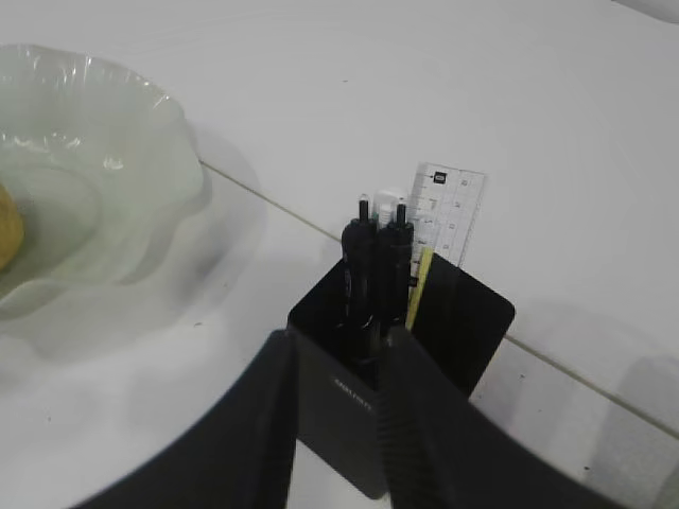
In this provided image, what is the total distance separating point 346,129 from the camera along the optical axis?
1.487ft

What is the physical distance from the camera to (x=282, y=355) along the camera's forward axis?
0.332ft

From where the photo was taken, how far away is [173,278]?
0.33 metres

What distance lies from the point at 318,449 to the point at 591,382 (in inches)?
7.19

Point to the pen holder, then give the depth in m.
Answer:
(337,408), 0.225 m

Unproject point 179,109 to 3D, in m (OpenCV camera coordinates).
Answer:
(-0.110, -0.085, 0.356)

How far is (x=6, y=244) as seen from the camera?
29.1 centimetres

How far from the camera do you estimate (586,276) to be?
38.9 cm

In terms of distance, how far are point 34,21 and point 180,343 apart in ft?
1.19

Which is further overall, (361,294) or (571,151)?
(571,151)

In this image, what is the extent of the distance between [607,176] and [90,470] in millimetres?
449

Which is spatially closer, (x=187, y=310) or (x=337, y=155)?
(x=187, y=310)

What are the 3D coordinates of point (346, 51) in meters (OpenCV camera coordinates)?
(0.005, -0.186, 0.531)

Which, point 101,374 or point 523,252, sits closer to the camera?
point 101,374

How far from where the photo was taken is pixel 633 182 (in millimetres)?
467

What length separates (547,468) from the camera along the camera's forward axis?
6.8 cm

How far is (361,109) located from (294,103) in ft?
0.20

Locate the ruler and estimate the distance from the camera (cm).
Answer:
(446,212), 22.8 cm

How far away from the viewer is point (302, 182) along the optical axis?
40.4cm
